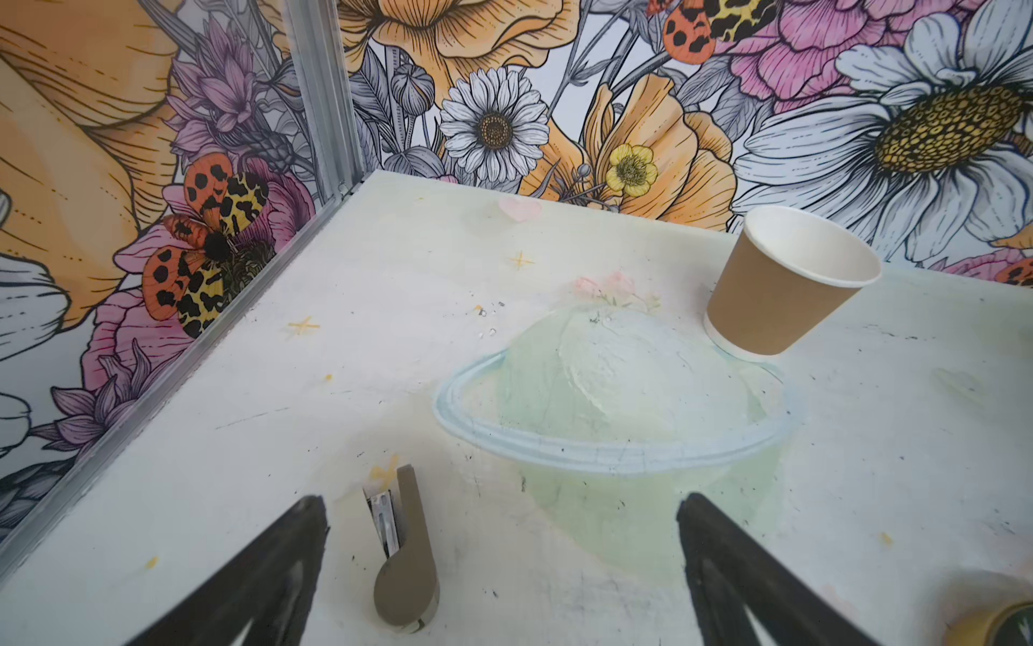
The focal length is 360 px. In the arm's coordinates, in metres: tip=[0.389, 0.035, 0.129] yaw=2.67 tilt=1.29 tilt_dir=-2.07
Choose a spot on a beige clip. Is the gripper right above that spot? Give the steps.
Beige clip: at (405, 564)
Spot straight below the gripper: (479, 615)
Error right in the image ≈ -0.035 m
Error up in the image ≈ 0.013 m
Image right, in the arm's axes = (cos(yaw), sin(yaw)) = (cos(2.67), sin(2.67)) = (-0.891, 0.454)
Image up, in the arm's axes = (-sin(yaw), cos(yaw)) = (-0.454, -0.891)
Move = error right · image right + error up · image up = -0.035 · (-0.891, 0.454) + 0.013 · (-0.454, -0.891) = (0.025, -0.027) m
Goal = tip + move = (0.389, 0.035) + (0.025, -0.027) = (0.414, 0.008) m
Length of the move = √(0.025² + (-0.027)²) = 0.037 m
Lined up (within 0.02 m)? 0.037 ≥ 0.02, so no
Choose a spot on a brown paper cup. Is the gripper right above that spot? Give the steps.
Brown paper cup: at (783, 280)
Spot straight below the gripper: (479, 615)
Error right in the image ≈ 0.191 m
Error up in the image ≈ 0.151 m
Image right, in the arm's axes = (cos(yaw), sin(yaw)) = (cos(2.67), sin(2.67)) = (-0.891, 0.454)
Image up, in the arm's axes = (-sin(yaw), cos(yaw)) = (-0.454, -0.891)
Move = error right · image right + error up · image up = 0.191 · (-0.891, 0.454) + 0.151 · (-0.454, -0.891) = (-0.239, -0.048) m
Goal = tip + move = (0.389, 0.035) + (-0.239, -0.048) = (0.150, -0.013) m
Length of the move = √((-0.239)² + (-0.048)²) = 0.244 m
Lined up (within 0.02 m)? 0.244 ≥ 0.02, so no
